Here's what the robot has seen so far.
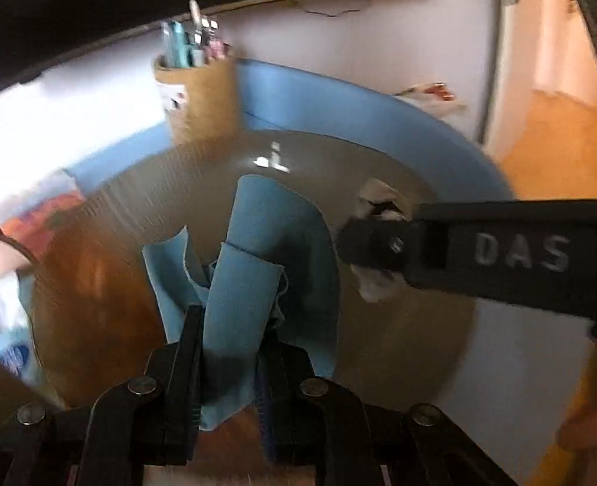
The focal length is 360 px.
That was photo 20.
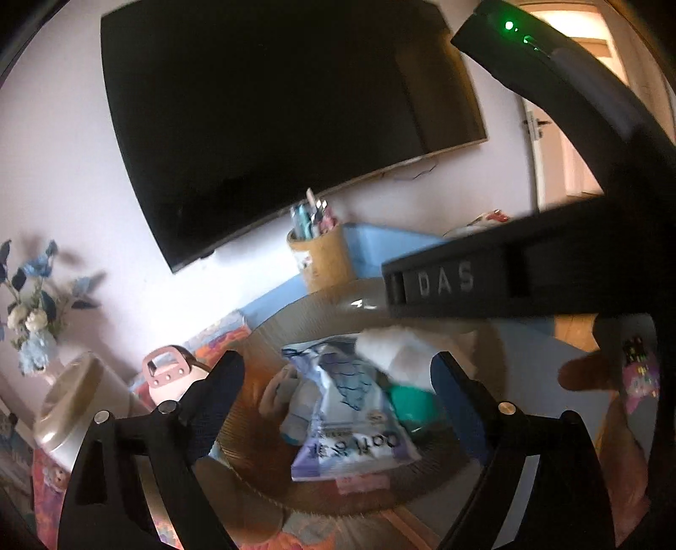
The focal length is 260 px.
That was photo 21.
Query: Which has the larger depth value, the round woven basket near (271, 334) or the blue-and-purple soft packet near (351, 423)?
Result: round woven basket
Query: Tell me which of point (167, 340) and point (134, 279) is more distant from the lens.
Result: point (167, 340)
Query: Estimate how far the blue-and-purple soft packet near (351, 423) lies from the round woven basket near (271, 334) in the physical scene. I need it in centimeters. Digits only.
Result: 17.0
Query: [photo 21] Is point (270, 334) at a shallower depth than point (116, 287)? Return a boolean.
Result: true
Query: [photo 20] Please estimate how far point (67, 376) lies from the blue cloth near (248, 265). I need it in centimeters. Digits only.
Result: 15.1
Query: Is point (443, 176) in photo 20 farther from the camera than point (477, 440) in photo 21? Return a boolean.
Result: true
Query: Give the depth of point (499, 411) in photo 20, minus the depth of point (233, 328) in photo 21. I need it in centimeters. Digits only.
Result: -24.1
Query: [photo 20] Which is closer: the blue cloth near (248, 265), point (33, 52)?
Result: blue cloth near (248, 265)
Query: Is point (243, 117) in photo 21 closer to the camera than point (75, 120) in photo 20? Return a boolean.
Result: true
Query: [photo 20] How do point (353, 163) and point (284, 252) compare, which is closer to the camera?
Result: point (284, 252)
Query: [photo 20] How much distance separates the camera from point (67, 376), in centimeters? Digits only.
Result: 16.4
